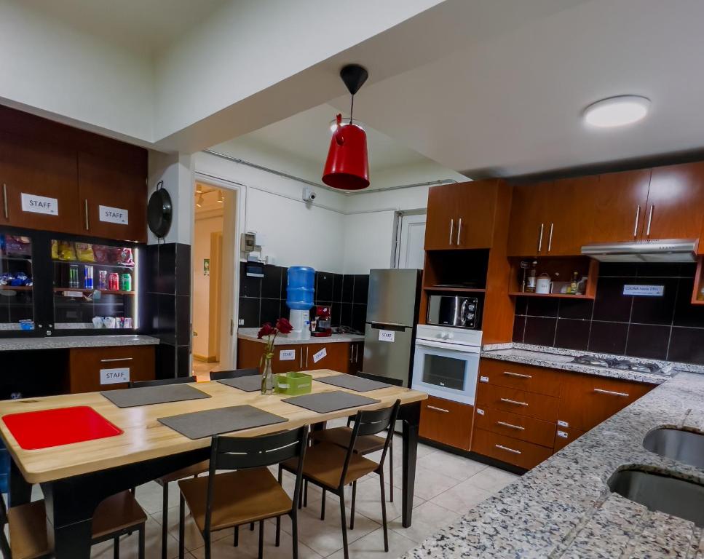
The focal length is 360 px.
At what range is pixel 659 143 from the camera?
2332 mm

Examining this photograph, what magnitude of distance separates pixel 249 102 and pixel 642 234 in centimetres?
267

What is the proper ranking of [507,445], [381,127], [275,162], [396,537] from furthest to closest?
[275,162]
[507,445]
[381,127]
[396,537]

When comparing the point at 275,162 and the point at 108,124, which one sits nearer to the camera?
the point at 108,124

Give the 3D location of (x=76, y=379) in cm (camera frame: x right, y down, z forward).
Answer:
(-191, 69, 250)

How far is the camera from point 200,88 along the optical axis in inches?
82.5

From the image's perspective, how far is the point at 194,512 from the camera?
1.41 meters

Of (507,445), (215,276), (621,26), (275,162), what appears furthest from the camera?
(215,276)

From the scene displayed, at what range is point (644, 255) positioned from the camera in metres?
2.44

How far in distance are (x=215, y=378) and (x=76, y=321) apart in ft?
4.97

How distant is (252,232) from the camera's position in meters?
3.79

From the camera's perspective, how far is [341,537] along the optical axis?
6.49 feet

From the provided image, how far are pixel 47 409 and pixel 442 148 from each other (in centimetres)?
267

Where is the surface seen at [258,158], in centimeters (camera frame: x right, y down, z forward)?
(-99, -128, 383)

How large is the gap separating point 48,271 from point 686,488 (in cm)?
354

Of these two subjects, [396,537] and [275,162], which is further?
[275,162]

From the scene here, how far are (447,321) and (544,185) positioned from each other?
4.47 feet

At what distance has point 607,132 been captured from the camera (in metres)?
2.22

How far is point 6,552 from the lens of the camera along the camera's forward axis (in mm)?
1066

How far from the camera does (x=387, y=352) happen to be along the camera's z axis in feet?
11.7

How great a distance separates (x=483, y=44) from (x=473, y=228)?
1.68m

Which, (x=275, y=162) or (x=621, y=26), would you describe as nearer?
(x=621, y=26)

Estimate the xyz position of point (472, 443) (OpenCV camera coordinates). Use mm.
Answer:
(992, 1356, 2984)
